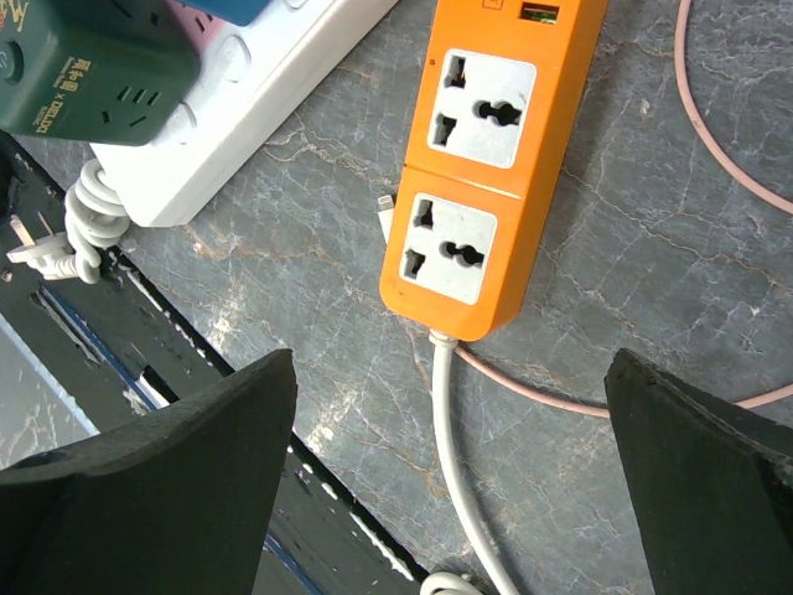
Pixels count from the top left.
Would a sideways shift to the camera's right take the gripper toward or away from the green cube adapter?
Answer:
Away from
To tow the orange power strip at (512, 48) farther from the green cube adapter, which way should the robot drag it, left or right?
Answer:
Right
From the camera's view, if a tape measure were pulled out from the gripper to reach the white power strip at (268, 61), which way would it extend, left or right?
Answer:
Left
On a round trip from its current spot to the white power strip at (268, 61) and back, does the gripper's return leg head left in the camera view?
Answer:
No
